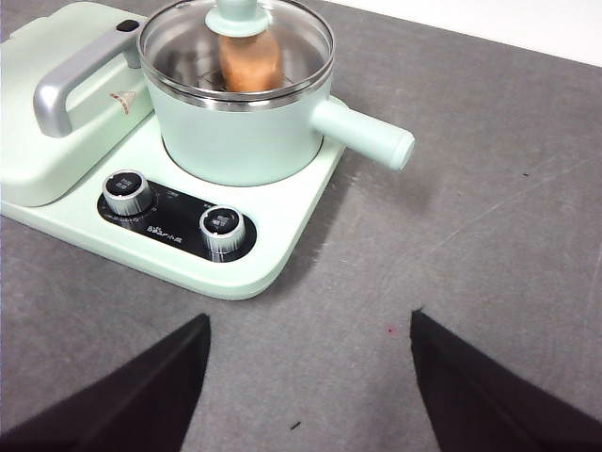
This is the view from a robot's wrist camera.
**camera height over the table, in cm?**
32.8cm

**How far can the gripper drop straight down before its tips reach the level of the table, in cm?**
21.3cm

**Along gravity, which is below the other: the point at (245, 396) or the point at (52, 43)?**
The point at (245, 396)

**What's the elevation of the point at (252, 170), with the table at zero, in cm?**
7.4cm

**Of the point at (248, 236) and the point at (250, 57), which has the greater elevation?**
The point at (250, 57)

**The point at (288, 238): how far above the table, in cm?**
5.4cm

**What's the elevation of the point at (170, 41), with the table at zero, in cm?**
13.4cm

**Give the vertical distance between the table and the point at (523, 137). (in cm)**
0.0cm

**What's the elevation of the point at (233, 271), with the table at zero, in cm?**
5.4cm

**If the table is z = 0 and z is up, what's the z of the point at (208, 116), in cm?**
12.8cm

